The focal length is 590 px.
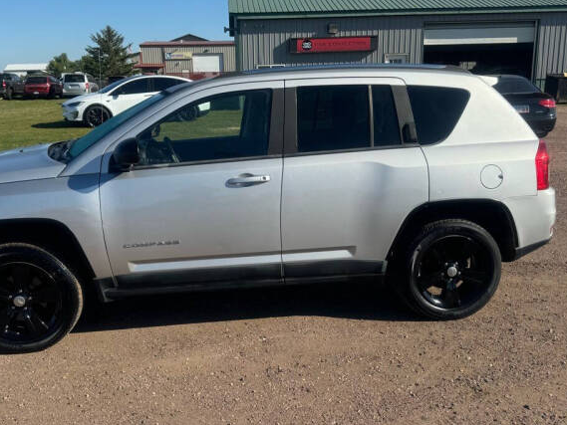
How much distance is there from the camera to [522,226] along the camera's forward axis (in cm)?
433

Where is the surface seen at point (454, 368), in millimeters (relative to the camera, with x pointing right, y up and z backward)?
(1048, -958, -3720)

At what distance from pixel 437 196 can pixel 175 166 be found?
1814 mm

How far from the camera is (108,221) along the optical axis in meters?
3.81

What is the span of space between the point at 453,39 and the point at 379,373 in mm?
27205

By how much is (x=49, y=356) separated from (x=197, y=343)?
3.23ft

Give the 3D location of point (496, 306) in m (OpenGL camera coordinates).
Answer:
(1.63, -0.71, -4.64)

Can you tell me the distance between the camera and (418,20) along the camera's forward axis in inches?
1082

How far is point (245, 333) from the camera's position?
419 centimetres

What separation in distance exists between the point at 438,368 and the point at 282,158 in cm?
166

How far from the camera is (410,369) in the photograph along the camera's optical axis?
3.70 meters

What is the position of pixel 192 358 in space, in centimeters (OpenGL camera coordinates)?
(-59, -95, -384)

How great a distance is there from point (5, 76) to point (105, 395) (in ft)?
129

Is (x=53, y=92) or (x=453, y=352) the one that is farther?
(x=53, y=92)

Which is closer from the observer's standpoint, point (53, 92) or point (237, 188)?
point (237, 188)

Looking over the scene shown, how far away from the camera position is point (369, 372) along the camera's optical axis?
12.0 ft

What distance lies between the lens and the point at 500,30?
28.1 meters

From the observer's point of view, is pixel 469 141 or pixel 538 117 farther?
pixel 538 117

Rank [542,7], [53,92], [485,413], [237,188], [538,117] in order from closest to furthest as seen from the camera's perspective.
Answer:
[485,413] → [237,188] → [538,117] → [542,7] → [53,92]

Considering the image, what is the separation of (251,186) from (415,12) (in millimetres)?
25695

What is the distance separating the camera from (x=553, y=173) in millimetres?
9953

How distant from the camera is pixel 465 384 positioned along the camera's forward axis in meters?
3.54

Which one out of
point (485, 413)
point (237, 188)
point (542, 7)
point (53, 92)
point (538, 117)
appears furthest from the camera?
point (53, 92)
